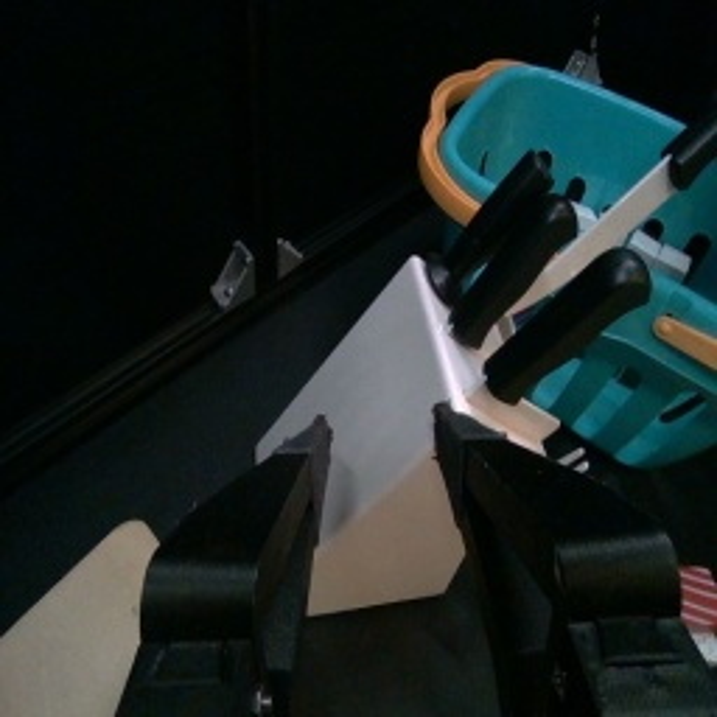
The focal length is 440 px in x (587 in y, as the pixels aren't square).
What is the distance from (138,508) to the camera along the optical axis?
0.761 ft

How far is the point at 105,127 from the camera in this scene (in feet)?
0.64

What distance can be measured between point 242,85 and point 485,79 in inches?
5.75

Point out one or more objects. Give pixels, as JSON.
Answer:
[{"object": "holder", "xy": [382, 421]}]

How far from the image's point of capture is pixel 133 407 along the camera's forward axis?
10.26 inches

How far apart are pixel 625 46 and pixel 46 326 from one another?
1.917 ft

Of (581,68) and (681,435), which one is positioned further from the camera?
(581,68)

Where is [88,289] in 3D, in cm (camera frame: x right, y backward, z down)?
(-14.2, -22.8, -2.8)

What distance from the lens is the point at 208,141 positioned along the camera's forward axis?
234mm

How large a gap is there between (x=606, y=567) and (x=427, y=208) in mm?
351

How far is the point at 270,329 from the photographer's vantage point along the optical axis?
30.4 centimetres

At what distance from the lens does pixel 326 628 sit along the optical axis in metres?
0.21

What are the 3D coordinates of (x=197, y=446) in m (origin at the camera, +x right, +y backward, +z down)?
(-0.094, -0.254, 0.037)

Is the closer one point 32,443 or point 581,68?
point 32,443

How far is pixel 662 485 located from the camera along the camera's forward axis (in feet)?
0.89

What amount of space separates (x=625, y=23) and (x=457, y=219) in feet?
1.39

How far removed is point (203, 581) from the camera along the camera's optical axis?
0.232 feet

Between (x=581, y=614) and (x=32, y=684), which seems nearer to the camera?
(x=581, y=614)
